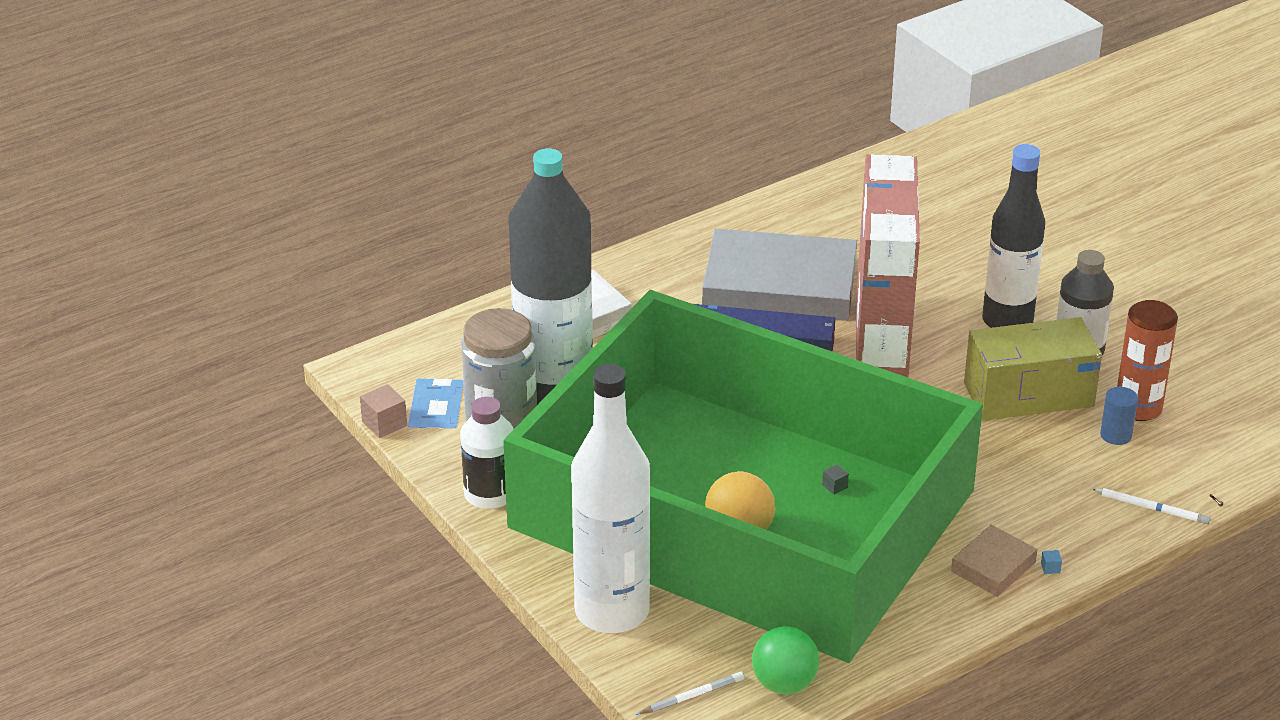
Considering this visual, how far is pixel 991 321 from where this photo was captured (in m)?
2.865

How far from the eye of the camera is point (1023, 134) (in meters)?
3.195

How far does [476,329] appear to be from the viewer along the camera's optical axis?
2645 mm

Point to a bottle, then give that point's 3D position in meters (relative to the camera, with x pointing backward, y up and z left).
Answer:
[552, 270], at (-2.629, 0.095, 0.093)

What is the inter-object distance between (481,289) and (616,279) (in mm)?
1235

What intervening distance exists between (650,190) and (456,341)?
158.2 centimetres

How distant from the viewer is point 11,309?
4116mm

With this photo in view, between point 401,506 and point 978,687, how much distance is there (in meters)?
0.911

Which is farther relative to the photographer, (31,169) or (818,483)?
(31,169)

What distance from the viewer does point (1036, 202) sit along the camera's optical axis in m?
2.773

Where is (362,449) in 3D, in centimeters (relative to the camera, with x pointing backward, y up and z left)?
(-382.9, -13.9, 43.0)

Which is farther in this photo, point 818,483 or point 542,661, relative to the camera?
point 542,661

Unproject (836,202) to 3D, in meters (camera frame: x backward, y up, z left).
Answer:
(-3.073, 0.196, -0.244)

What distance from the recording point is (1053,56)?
4.401 meters

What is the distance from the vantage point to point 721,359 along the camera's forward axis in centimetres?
271.2

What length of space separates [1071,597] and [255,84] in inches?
101.20

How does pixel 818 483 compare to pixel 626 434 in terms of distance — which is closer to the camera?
pixel 626 434

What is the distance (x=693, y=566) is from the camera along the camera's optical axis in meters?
2.480
